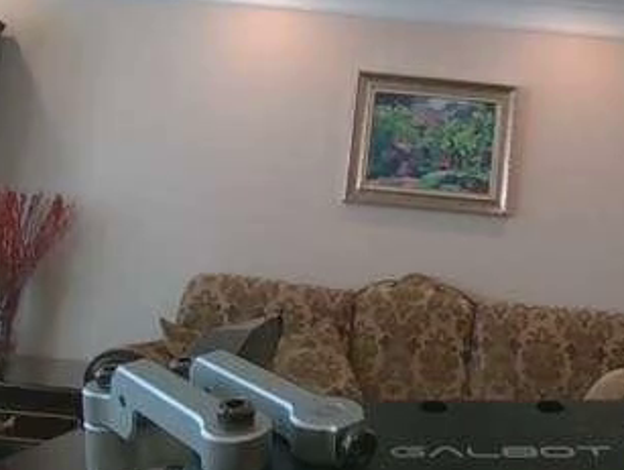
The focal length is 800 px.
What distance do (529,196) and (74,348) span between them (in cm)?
223.7

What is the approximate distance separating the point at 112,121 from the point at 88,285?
0.793m

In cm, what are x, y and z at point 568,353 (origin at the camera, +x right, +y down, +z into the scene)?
(108.6, 50.5, 333.1)

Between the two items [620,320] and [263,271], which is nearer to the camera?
[620,320]

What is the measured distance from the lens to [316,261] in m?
3.838

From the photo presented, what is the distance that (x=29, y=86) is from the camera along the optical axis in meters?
4.077

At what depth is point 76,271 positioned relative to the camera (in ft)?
13.026

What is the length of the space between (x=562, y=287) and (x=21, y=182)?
262.9 cm

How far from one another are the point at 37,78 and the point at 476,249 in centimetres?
230.2

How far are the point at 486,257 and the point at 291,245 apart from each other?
92.6 centimetres

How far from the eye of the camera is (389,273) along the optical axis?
12.438ft

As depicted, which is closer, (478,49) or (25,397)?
(25,397)

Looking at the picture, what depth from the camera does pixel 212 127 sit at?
3.950m

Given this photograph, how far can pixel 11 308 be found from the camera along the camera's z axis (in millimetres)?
3823

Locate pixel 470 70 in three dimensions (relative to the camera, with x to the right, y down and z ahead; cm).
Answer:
(77.8, -81.1, 381.8)

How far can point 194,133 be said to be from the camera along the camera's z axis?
3.959 meters

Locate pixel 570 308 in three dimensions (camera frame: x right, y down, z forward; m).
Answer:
(1.133, 0.327, 3.434)

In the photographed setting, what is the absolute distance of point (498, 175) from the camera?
3755 millimetres

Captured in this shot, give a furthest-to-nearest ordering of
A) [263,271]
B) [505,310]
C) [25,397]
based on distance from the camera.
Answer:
1. [263,271]
2. [505,310]
3. [25,397]

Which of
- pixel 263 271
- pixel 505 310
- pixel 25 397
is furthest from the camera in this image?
pixel 263 271

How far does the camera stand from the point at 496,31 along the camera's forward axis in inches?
150.40

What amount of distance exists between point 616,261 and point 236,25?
2.191 metres
